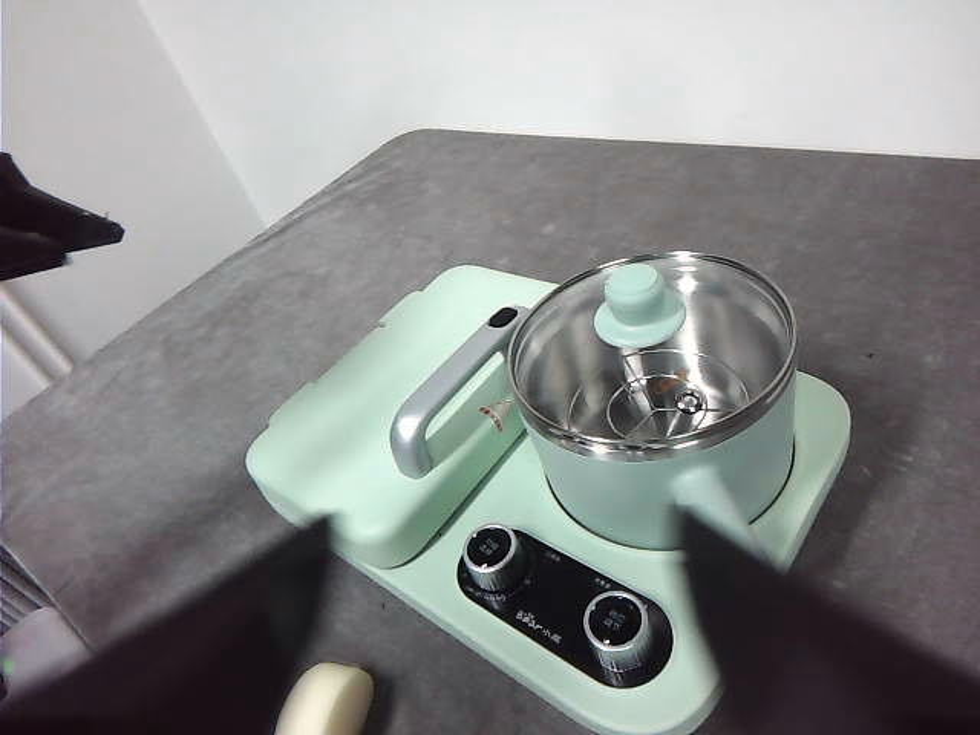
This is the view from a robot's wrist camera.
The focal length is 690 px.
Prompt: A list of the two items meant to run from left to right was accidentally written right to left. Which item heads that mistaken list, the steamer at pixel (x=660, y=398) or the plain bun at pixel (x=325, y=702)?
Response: The steamer.

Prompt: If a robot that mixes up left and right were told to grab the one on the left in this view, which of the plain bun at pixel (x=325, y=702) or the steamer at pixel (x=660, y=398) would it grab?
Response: The steamer.

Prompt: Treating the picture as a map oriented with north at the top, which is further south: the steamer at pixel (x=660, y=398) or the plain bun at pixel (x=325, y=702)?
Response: The plain bun.

